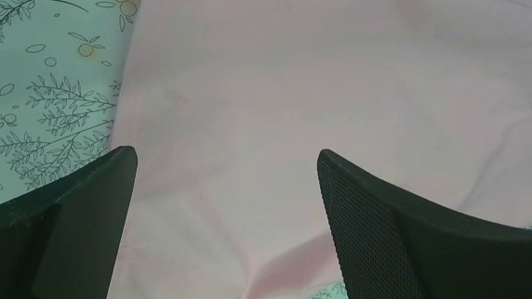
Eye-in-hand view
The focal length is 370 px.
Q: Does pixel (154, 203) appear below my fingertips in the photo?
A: Yes.
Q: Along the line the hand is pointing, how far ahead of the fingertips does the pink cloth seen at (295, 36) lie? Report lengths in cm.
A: Still 12.4 cm.
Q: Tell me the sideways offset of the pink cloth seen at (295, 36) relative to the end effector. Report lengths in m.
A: Roughly 0.049 m right.
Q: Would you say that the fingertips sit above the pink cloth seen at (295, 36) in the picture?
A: No.
